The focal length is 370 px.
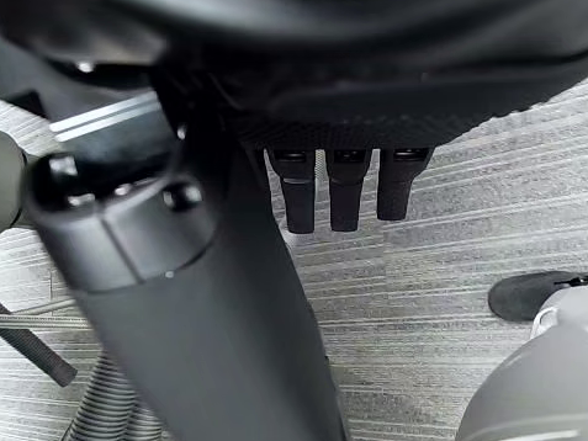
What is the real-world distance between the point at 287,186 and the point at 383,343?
52.6 cm

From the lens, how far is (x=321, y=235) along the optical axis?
679 millimetres

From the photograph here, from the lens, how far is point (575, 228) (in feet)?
1.59

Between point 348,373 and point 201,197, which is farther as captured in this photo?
point 348,373

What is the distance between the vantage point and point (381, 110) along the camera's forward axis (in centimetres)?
5.7

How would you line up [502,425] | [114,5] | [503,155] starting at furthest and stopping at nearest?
[503,155], [502,425], [114,5]

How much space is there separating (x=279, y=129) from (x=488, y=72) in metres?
0.04

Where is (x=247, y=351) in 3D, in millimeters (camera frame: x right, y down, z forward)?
(-8, 21, 60)

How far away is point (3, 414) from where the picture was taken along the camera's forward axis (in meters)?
1.03

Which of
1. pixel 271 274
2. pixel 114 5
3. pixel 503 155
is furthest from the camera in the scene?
pixel 503 155

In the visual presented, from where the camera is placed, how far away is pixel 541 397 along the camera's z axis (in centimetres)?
14.0

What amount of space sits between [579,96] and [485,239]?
234 millimetres

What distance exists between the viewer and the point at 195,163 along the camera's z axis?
53 millimetres

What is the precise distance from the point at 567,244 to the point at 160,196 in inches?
23.31

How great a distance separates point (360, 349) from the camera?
618 millimetres

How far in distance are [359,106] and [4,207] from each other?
292 millimetres

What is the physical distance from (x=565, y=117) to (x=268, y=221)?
607mm

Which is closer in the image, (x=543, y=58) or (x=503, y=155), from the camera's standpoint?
(x=543, y=58)

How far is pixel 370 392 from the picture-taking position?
602 mm

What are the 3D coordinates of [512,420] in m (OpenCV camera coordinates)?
(0.084, 0.077, 0.130)

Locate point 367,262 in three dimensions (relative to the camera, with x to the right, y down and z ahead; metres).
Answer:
(0.127, 0.073, 0.629)

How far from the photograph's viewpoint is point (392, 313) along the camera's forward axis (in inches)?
23.54

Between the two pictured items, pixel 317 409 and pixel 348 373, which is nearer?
pixel 317 409
